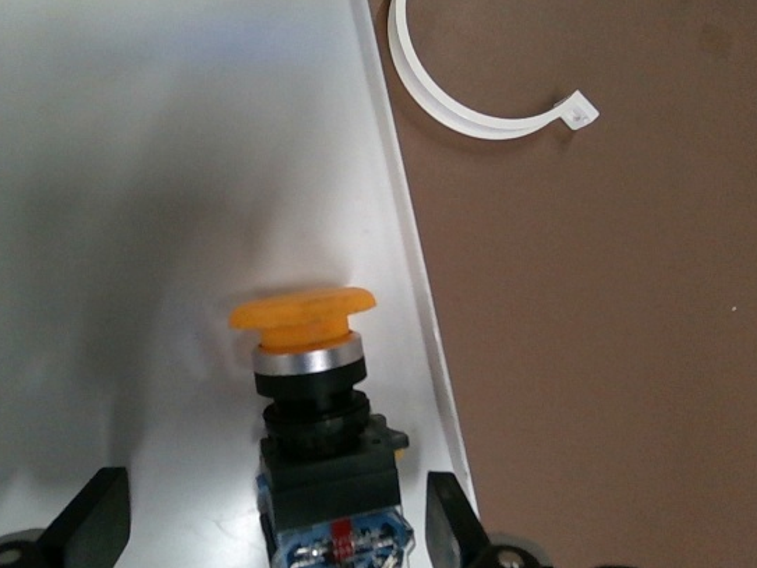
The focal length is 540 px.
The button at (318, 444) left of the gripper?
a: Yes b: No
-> b
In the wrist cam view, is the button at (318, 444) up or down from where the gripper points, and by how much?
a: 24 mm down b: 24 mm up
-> b
